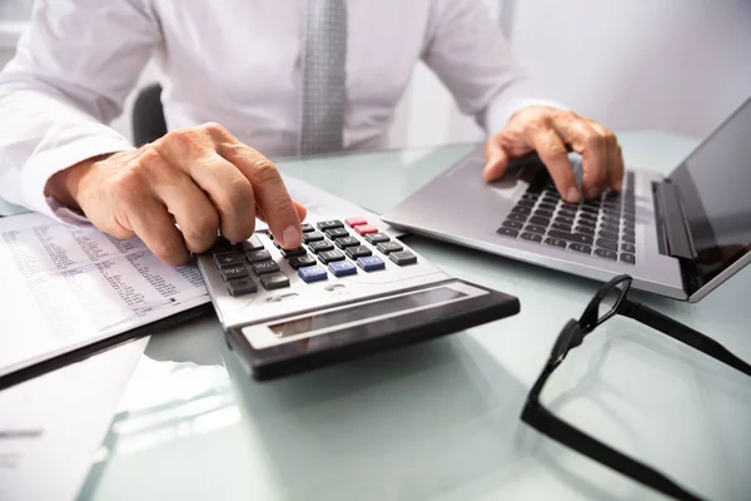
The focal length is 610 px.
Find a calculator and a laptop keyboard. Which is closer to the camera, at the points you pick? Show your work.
Calculator: at (336, 297), depth: about 32.7 cm
Laptop keyboard: at (576, 221), depth: about 48.1 cm
Depths: 32.7 < 48.1
Closer: calculator
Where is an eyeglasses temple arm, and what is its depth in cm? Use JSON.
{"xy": [682, 333], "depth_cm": 35.1}
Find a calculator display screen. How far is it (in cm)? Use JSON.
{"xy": [366, 312], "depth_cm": 30.5}
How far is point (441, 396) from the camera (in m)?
0.299
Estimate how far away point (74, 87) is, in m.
0.638
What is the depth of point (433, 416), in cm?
28.8
